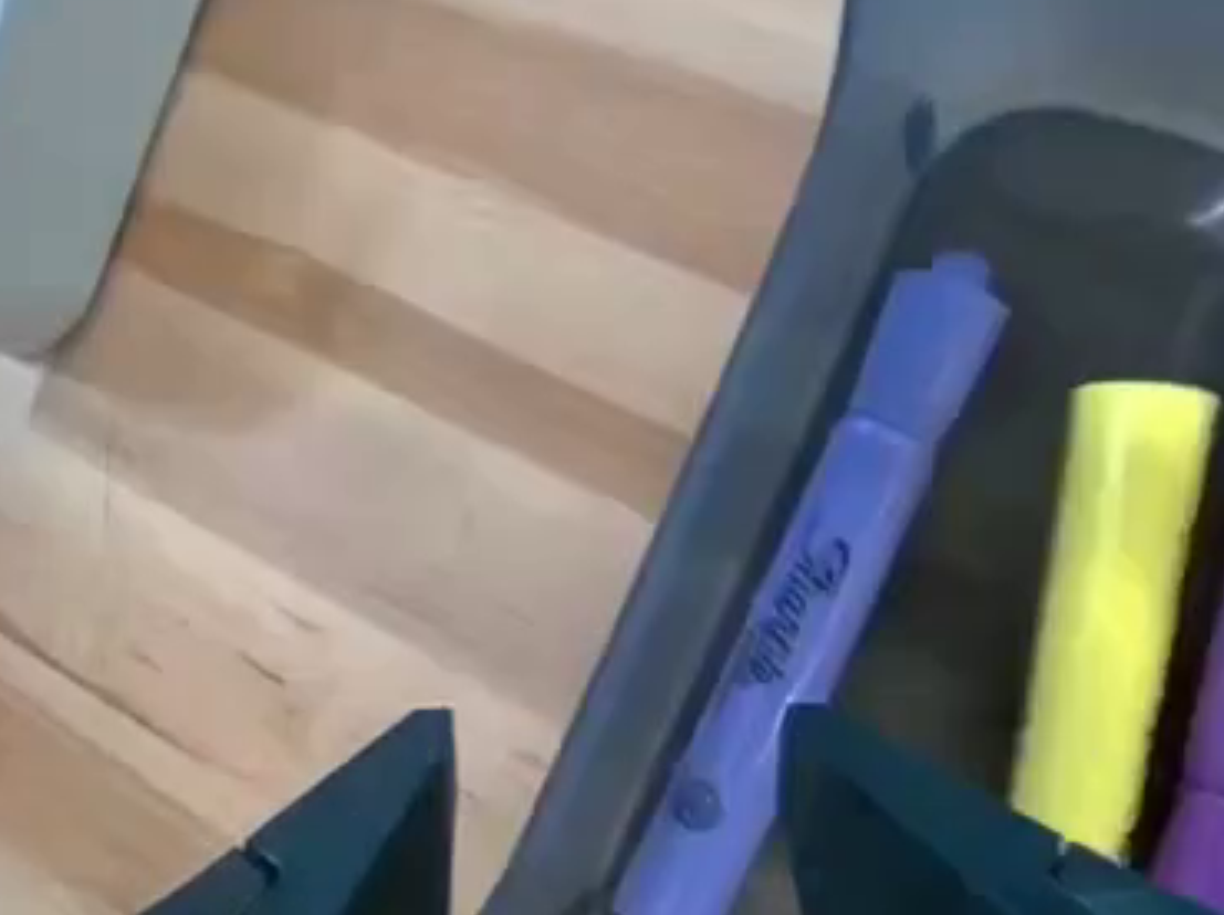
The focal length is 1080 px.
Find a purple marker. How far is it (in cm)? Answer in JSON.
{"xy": [940, 326], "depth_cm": 16.6}
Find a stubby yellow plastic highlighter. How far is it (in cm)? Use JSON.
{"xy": [1139, 419], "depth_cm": 15.2}
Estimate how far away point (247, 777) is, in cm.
22.8
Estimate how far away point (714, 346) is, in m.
0.195
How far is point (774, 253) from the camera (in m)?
0.191
